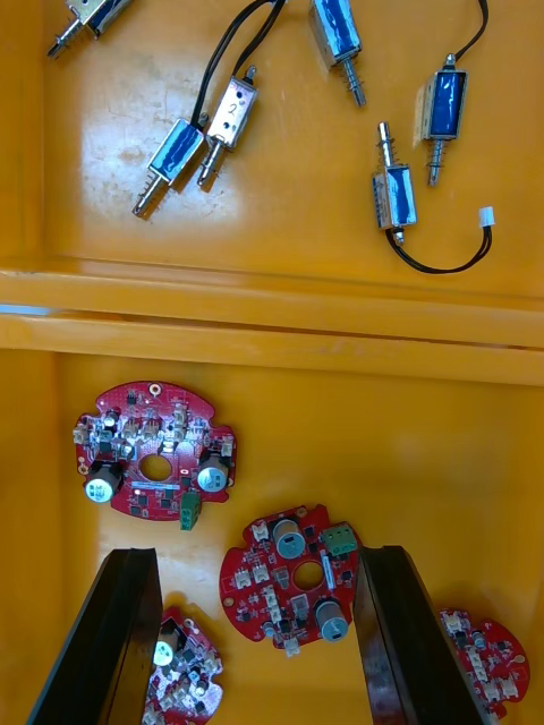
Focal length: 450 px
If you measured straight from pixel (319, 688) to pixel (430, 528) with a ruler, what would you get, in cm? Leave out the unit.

13.3

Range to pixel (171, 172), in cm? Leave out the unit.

22.1

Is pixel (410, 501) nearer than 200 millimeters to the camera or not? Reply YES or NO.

NO

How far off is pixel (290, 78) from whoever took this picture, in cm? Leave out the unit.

22.5

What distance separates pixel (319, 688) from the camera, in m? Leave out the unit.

0.291

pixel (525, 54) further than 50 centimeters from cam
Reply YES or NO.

NO

